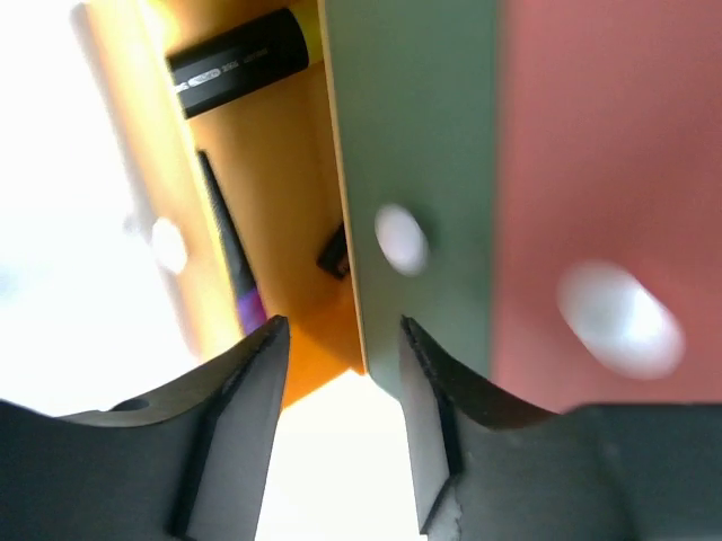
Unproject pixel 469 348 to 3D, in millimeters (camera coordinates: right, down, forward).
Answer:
(38, 25, 154)

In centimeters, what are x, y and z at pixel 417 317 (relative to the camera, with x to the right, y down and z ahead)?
(2.2, 1.6, 17.1)

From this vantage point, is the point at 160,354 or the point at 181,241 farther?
the point at 160,354

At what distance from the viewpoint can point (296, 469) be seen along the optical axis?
0.328m

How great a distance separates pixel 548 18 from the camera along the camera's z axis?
0.308 feet

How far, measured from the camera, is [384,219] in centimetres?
15.7

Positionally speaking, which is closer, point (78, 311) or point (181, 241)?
point (181, 241)

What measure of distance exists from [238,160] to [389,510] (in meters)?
0.368

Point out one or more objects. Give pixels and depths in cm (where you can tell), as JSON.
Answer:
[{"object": "drawer fronts", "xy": [438, 169], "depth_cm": 13.5}, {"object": "thin pen", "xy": [231, 265]}, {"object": "black marker", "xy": [239, 63], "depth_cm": 19.5}]

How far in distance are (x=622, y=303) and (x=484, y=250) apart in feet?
0.137

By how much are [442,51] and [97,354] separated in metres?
0.203

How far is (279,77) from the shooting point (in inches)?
8.26

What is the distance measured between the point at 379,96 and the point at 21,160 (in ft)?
0.471

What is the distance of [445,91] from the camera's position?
0.403 ft

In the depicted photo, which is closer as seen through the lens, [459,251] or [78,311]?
[459,251]

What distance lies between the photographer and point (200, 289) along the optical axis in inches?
7.72

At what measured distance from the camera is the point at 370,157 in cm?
15.8

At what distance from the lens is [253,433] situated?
105 mm
